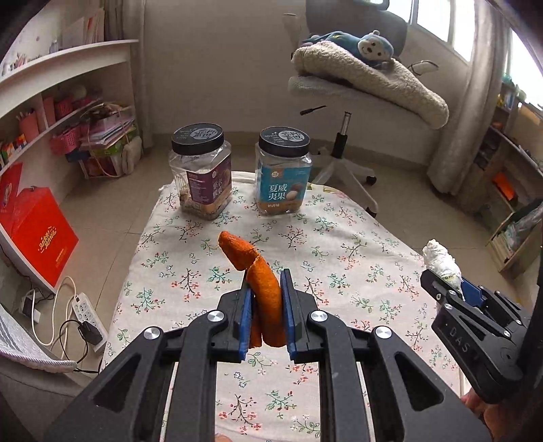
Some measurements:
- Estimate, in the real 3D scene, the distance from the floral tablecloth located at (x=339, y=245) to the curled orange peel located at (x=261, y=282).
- 32.4 cm.
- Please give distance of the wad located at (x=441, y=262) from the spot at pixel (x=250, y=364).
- 25.4 cm.
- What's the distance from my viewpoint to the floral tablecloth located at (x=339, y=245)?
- 39.0 cm.
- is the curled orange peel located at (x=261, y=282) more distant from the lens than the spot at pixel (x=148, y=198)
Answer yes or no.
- No.
